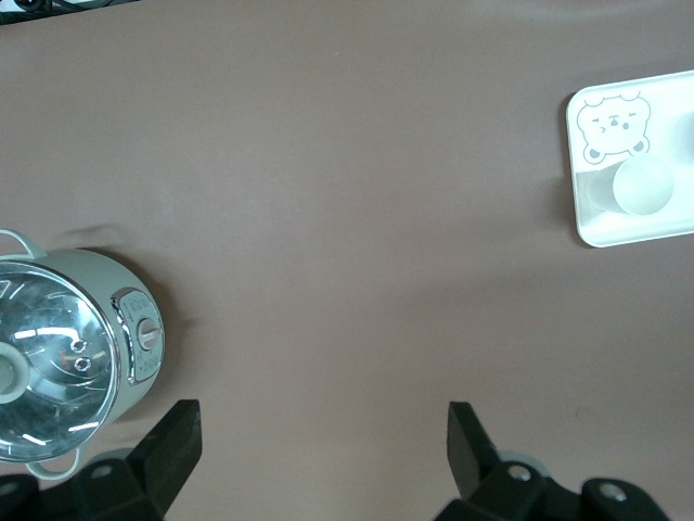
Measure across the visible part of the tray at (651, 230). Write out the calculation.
Physical span ≈ 22.4 cm
Edges: (628, 80), (643, 241)
Span in pixels = √((643 - 628)² + (241 - 80)²) = 162 px
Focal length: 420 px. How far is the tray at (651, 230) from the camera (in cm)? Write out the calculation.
Depth = focal length × physical span / span in pixels = 420 × 22.4 / 162 = 58.1 cm
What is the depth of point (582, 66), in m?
0.578
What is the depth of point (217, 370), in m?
0.624
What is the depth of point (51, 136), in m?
0.590
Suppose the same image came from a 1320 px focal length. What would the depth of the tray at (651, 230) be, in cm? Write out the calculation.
Depth = focal length × physical span / span in pixels = 1320 × 22.4 / 162 = 182.5 cm
